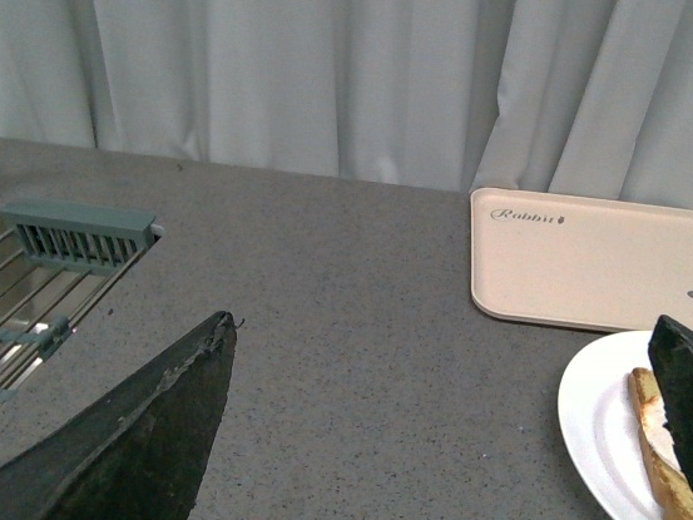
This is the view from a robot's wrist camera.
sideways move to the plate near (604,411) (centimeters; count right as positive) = +16
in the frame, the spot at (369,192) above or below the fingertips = above
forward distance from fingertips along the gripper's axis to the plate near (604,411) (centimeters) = 20
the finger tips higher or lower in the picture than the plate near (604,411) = higher
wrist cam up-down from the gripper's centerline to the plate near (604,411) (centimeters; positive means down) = +26
